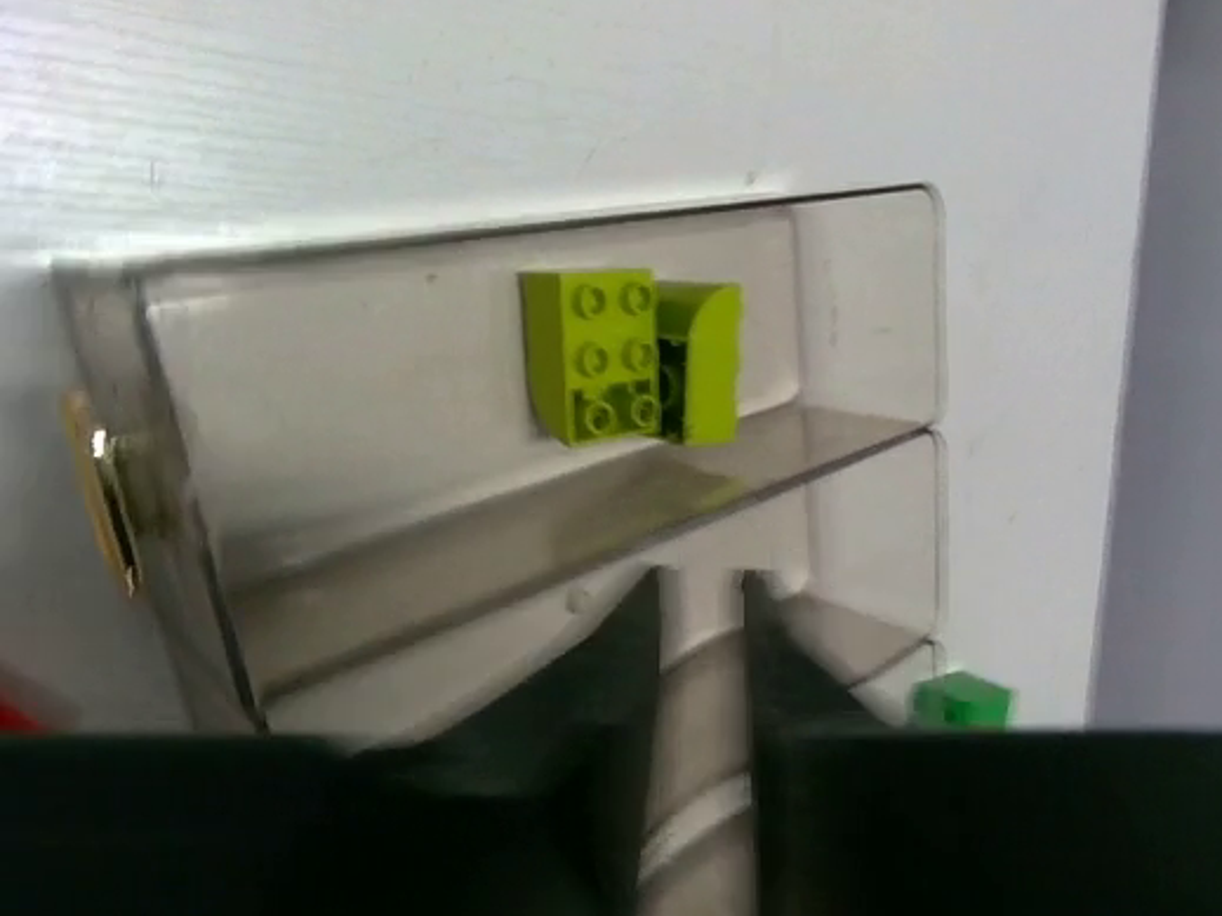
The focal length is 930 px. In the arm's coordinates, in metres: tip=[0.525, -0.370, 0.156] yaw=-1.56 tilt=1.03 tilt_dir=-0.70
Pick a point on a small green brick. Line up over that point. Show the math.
Small green brick: at (589, 321)
Spot straight below the gripper: (354, 491)
Gap right in the picture ≈ 0.056 m
Gap up in the picture ≈ 0.042 m
Picture right, in the arm's axes = (cos(yaw), sin(yaw)) = (cos(-1.56), sin(-1.56)) = (0.011, -1.000)
Picture up, in the arm's axes = (-sin(yaw), cos(yaw)) = (1.000, 0.011)
Move = gap right × picture right + gap up × picture up = 0.056 × (0.011, -1.000) + 0.042 × (1.000, 0.011) = (0.043, -0.056) m
New position = tip + move = (0.525, -0.370) + (0.043, -0.056) = (0.568, -0.426) m
Length of the move = √(0.043² + (-0.056)²) = 0.071 m
Already lined up (within 0.02 m)? 0.071 ≥ 0.02, so no
